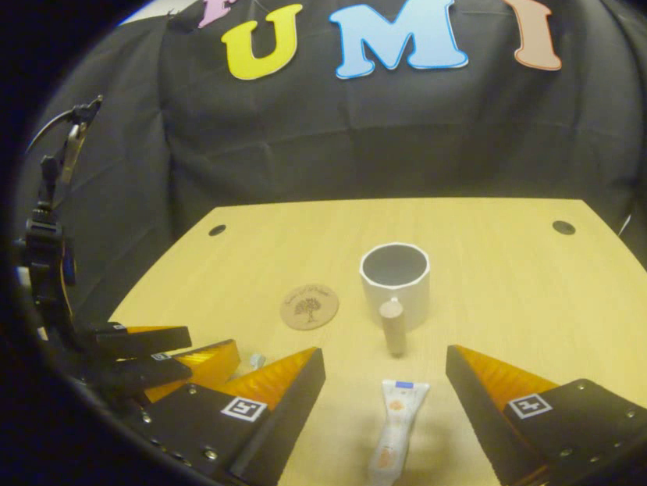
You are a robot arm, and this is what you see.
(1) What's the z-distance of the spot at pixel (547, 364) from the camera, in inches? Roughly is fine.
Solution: 7
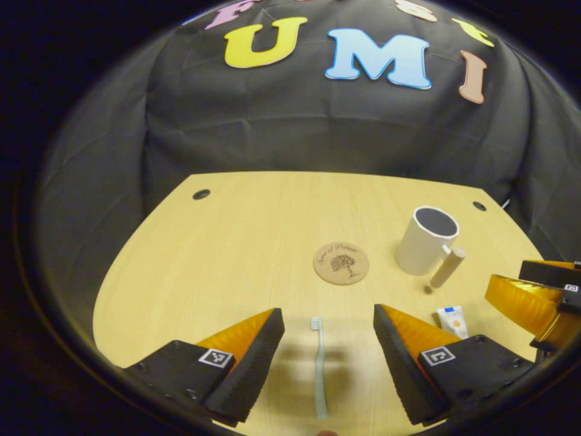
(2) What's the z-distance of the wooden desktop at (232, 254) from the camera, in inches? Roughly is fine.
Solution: 13
